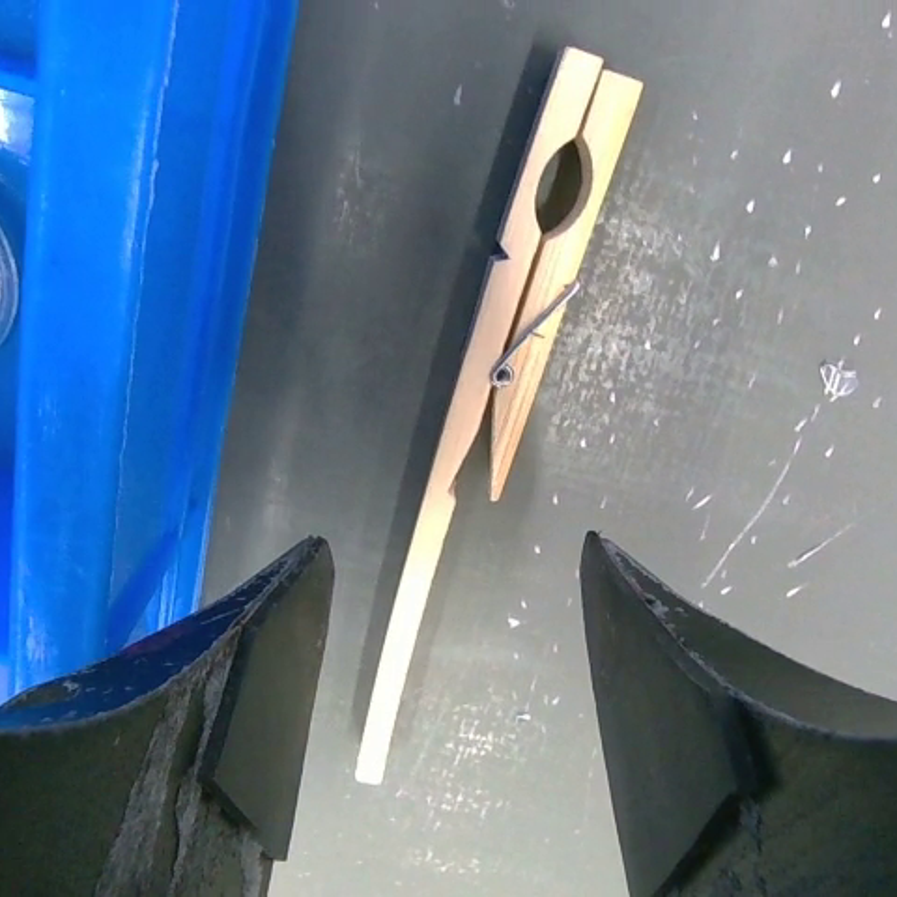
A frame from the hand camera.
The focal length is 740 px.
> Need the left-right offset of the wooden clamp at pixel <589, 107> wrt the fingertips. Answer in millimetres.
25 mm to the right.
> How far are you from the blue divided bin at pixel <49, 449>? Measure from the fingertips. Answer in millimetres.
81 mm.
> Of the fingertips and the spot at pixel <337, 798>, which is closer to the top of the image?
The fingertips.
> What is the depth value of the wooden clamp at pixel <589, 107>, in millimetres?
136 mm.
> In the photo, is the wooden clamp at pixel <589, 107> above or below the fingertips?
Above.
